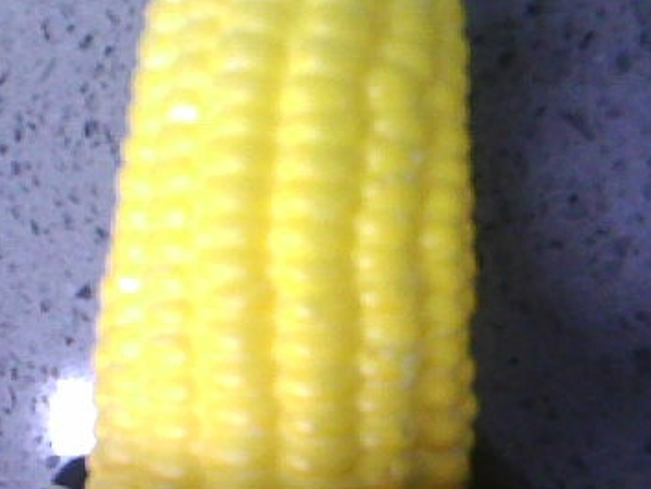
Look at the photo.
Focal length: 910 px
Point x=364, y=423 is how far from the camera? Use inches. 3 in
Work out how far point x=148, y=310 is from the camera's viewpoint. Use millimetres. 89 mm
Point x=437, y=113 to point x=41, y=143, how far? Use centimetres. 8 cm
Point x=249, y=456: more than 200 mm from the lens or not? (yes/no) no
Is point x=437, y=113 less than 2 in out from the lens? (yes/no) no
